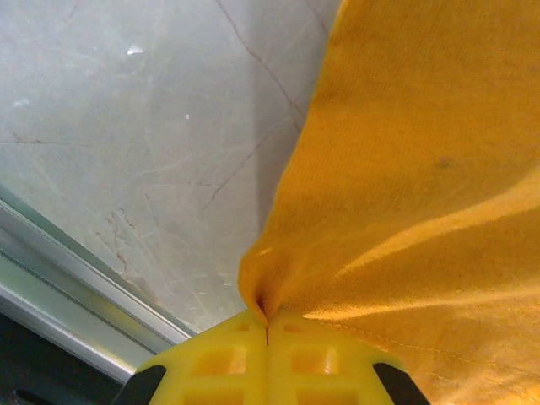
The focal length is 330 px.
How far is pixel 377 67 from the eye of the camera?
0.061 m

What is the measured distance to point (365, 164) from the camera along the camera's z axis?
0.225 feet

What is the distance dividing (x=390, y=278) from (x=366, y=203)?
0.076ft

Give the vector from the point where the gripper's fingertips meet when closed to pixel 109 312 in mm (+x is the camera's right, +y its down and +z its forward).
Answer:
(-53, 1, 17)

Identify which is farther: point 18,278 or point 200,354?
point 18,278

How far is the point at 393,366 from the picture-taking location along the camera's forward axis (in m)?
0.063

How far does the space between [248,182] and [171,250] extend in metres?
0.029

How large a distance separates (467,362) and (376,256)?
0.050 m

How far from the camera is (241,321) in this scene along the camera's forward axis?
8.2cm

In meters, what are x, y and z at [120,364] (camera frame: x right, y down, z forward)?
(-0.051, 0.057, 0.116)

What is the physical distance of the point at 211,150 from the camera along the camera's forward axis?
2.82 inches

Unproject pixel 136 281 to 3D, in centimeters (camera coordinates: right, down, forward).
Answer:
(-3.7, 2.2, 9.4)

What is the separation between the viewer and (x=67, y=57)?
64 mm

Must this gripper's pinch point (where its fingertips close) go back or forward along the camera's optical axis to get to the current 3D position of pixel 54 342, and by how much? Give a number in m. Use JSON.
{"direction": "forward", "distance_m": 0.021}

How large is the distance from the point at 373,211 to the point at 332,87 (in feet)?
0.091

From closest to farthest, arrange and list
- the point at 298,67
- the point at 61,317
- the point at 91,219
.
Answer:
1. the point at 298,67
2. the point at 91,219
3. the point at 61,317

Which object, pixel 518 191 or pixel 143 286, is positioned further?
pixel 143 286

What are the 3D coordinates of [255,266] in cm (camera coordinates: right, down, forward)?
(-0.2, 1.6, 8.3)

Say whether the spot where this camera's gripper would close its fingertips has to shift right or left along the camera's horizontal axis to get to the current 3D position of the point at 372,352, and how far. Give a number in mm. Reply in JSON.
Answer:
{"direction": "right", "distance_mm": 21}

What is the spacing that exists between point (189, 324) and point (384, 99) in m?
0.083

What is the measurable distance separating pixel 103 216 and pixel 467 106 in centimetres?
8.5

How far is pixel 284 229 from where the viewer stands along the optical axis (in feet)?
0.253

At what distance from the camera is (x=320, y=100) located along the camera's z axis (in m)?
0.064

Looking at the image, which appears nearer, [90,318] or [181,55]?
[181,55]

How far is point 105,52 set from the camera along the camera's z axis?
6.3 centimetres

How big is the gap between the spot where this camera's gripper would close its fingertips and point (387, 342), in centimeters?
3.4

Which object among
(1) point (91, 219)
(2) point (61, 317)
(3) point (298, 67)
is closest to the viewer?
(3) point (298, 67)
